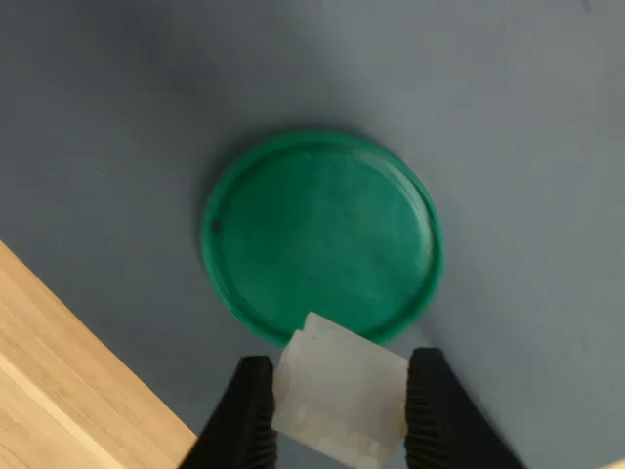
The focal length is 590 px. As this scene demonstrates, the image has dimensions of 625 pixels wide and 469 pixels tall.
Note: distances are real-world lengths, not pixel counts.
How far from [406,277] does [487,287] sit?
3.2 cm

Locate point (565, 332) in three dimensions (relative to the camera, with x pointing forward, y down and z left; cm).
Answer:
(23.6, 3.9, -10.0)

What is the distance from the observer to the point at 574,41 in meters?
0.190

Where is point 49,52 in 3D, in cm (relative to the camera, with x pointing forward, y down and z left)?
(19.9, -6.0, 8.8)

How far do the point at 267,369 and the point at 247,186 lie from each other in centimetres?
8.0

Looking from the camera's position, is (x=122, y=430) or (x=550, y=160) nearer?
(x=550, y=160)

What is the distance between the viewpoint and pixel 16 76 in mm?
203

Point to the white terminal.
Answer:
(337, 403)

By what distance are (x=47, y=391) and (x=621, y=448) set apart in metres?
0.251

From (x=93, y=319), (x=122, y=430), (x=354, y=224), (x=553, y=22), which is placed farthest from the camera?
(x=122, y=430)

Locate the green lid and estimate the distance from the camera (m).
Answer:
(320, 245), 0.221 m

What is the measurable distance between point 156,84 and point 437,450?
0.474 ft

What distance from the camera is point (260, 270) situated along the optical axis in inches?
8.95

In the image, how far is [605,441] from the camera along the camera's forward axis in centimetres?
25.8

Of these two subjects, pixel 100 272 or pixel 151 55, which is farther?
pixel 100 272

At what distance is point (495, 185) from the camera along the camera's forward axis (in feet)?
0.693

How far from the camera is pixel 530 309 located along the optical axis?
23.2 cm

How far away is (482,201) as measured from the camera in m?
0.214

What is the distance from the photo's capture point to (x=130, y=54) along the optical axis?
19.8cm
